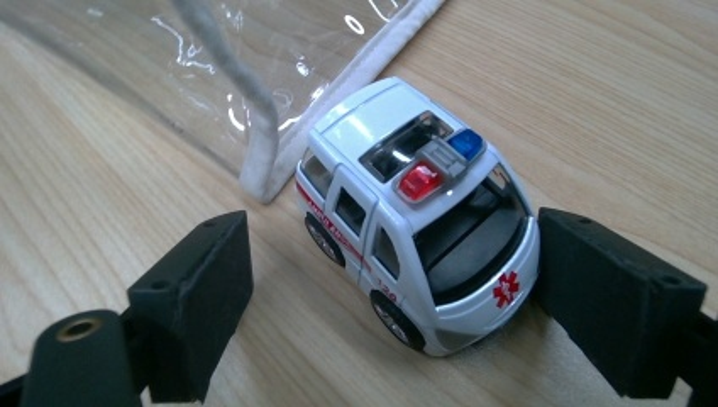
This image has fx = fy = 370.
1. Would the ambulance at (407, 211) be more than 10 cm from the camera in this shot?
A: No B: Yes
A
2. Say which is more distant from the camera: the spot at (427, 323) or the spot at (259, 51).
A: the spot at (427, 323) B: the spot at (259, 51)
B
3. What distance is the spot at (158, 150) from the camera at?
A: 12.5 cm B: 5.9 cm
A
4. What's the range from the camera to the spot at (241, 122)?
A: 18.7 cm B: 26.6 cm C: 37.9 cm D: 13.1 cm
D
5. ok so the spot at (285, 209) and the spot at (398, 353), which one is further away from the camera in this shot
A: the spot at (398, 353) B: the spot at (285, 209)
B
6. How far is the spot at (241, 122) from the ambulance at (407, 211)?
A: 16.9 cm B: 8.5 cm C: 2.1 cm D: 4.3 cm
B
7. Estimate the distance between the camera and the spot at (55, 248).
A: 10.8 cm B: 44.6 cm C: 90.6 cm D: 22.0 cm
A
